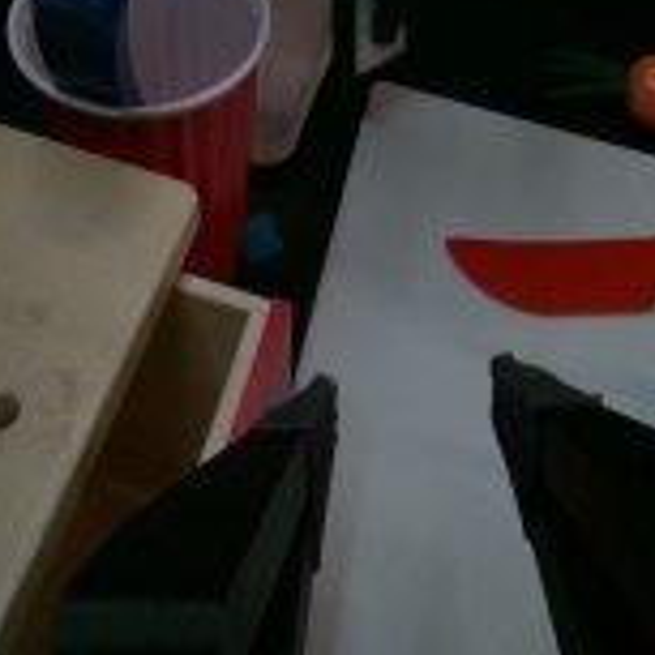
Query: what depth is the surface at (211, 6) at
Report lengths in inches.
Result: Roughly 11.4 inches from the viewpoint.
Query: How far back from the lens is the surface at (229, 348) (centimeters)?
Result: Roughly 21.3 centimeters from the viewpoint.
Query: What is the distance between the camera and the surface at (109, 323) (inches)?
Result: 7.1 inches.
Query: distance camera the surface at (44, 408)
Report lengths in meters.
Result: The camera is 0.167 meters from the surface at (44, 408).
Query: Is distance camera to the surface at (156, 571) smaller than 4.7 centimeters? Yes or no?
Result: no
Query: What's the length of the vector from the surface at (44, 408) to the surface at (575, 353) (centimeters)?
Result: 24.1 centimeters or so.
